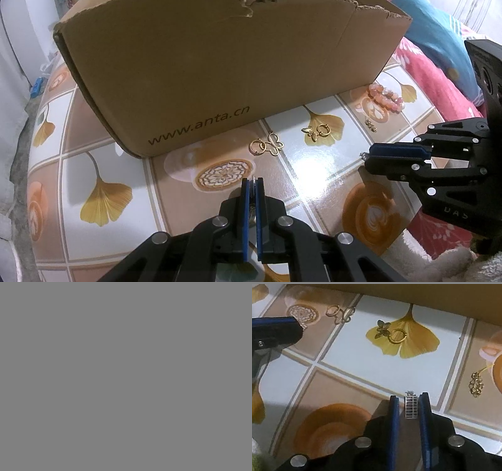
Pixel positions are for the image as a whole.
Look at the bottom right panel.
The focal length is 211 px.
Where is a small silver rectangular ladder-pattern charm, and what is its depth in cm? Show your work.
Pixel: (411, 404)
Edge pixels: (410, 418), (411, 391)
Size in the image = √((411 − 410)² + (418 − 391)²) = 27 px
True size ≈ 1.7 cm
Distance from the camera = focal length × true size ÷ size in the image = 211 × 1.7 ÷ 27 = 13.3 cm
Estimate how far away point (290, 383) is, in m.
0.142
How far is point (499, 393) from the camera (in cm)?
12.7
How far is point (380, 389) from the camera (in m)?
0.136
